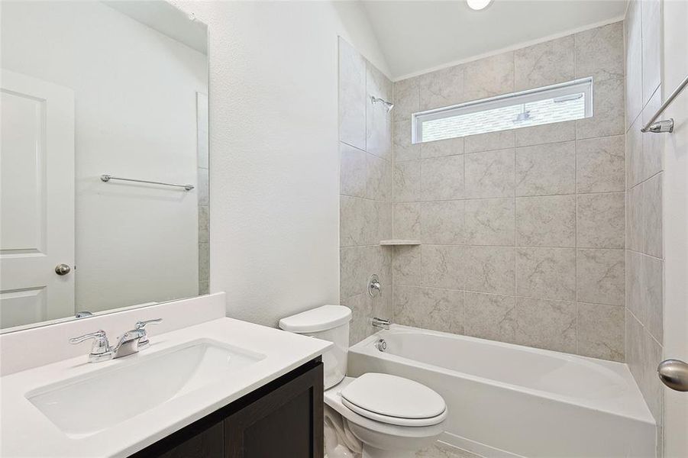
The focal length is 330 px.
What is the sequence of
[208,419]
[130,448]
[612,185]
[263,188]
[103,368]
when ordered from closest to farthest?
[130,448], [208,419], [103,368], [263,188], [612,185]

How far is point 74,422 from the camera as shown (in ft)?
2.42

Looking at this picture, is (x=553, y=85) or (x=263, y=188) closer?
(x=263, y=188)

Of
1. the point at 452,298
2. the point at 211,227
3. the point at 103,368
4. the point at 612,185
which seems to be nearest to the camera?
the point at 103,368

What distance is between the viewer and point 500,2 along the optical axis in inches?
84.6

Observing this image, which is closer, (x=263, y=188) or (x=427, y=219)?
(x=263, y=188)

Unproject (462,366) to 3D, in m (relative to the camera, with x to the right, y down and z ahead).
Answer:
(0.84, 0.97, 2.35)

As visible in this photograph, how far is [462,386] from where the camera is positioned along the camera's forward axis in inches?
70.4

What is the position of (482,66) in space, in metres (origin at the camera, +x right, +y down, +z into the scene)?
(1.01, -1.19, 2.43)

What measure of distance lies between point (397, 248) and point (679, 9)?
201 centimetres

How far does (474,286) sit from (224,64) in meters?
2.11

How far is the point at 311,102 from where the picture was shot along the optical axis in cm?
186

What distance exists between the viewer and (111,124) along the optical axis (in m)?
1.03

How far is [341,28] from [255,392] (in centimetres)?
216

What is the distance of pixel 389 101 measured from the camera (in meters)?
2.76

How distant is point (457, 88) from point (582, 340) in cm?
194

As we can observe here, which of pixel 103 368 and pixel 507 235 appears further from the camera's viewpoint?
pixel 507 235

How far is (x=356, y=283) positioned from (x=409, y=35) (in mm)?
1842

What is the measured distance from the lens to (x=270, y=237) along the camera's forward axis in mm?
1579

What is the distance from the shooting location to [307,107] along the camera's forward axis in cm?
183

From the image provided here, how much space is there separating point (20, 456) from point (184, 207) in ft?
2.80

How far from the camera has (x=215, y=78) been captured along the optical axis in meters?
1.32

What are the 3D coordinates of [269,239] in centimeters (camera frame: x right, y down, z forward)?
(-35, 5, 157)
